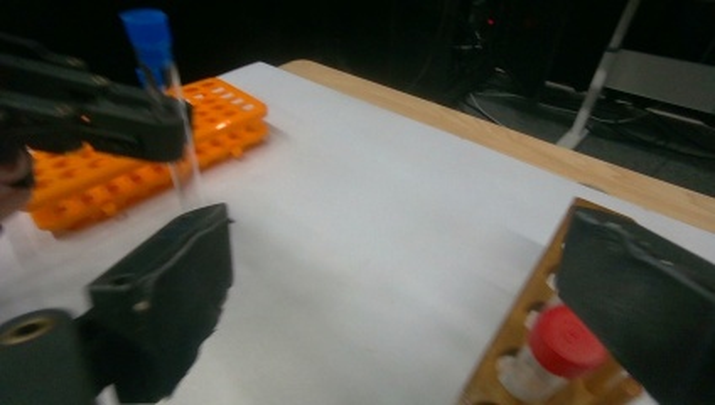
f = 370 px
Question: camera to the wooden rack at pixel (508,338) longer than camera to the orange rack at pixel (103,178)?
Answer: No

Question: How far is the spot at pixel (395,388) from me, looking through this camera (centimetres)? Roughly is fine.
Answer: 23 centimetres

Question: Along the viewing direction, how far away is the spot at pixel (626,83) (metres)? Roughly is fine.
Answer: 1.42 metres

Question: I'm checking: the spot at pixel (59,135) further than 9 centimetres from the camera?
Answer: Yes

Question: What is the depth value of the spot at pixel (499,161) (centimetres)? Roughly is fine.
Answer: 41 centimetres

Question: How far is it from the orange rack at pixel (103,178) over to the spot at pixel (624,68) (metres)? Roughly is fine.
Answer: 1.72 metres

